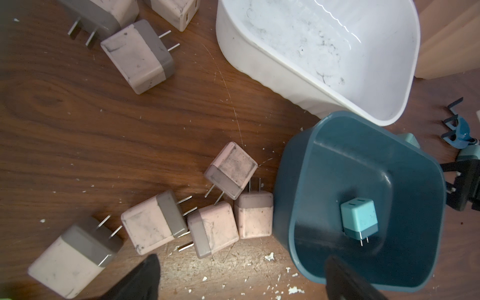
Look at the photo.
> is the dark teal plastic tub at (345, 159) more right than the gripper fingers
Yes.
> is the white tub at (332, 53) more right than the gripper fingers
Yes.
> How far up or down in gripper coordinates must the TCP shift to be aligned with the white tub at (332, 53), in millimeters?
106 mm up.
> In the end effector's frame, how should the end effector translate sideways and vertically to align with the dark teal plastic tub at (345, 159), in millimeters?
160 mm to the right, 28 mm down.
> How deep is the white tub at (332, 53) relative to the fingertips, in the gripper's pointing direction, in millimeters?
Around 222 mm.
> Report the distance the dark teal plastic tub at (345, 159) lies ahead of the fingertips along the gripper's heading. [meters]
Around 0.16 m.
